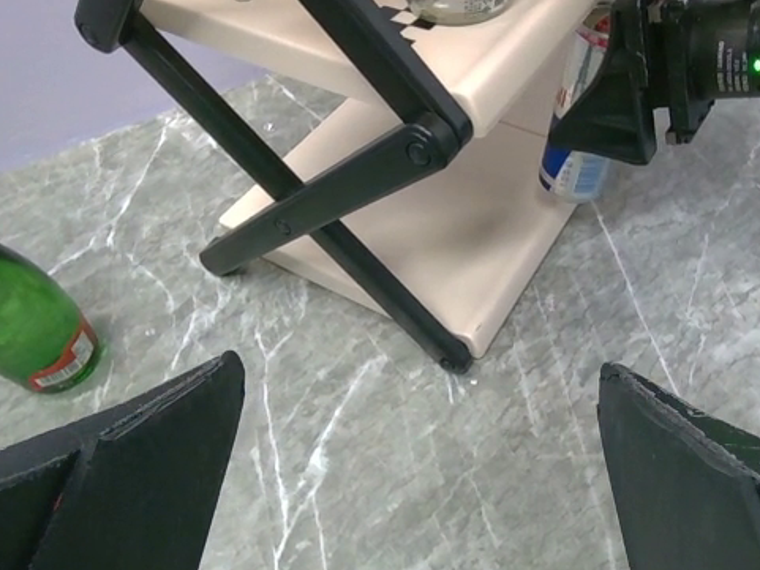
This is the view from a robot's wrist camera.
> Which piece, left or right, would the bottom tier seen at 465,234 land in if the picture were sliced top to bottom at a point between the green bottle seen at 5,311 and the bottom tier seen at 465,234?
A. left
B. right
B
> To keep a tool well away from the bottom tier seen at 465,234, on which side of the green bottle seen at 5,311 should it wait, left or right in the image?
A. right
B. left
B
